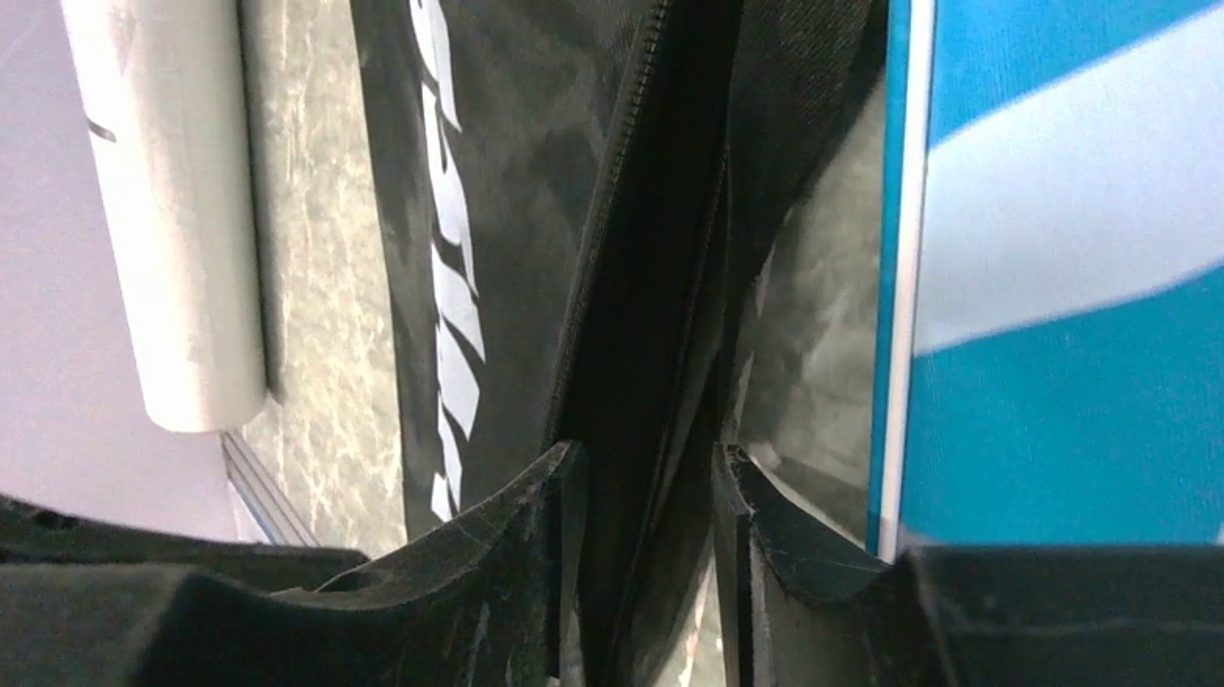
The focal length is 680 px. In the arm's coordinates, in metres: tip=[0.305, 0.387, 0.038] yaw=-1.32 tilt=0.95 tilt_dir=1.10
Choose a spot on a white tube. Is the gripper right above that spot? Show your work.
White tube: at (154, 47)
Going straight down, the gripper lands at: (664, 452)
Offset right in the picture ≈ -0.290 m
Offset up in the picture ≈ 0.110 m
Picture right, in the arm's axes = (cos(yaw), sin(yaw)) = (cos(-1.32), sin(-1.32)) = (0.248, -0.969)
Picture up, in the arm's axes = (-sin(yaw), cos(yaw)) = (0.969, 0.248)
Move = offset right × picture right + offset up × picture up = -0.290 × (0.248, -0.969) + 0.110 × (0.969, 0.248) = (0.035, 0.308) m
New position = tip + move = (0.305, 0.387) + (0.035, 0.308) = (0.340, 0.695) m
Distance to move = √(0.035² + 0.308²) = 0.310 m
Lined up (within 0.02 m)? 0.310 ≥ 0.02, so no
